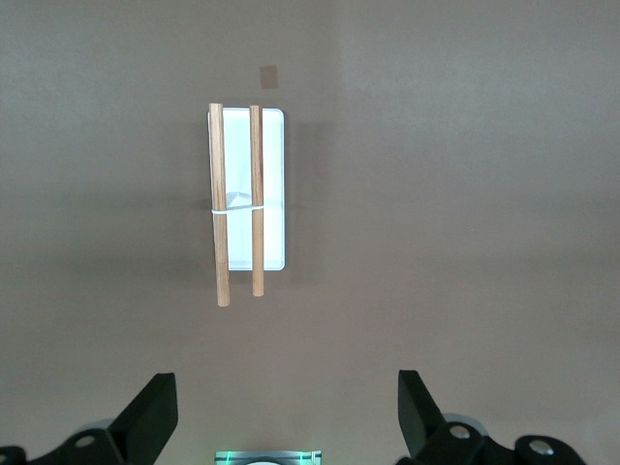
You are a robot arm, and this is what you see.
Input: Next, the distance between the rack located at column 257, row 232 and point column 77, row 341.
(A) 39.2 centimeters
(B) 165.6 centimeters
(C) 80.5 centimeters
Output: A
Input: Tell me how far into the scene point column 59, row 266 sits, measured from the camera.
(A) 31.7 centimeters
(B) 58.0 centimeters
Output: B
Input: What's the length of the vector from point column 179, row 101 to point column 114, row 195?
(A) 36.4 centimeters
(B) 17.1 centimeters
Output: B
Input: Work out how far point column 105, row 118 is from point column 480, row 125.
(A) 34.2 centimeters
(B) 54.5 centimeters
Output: B
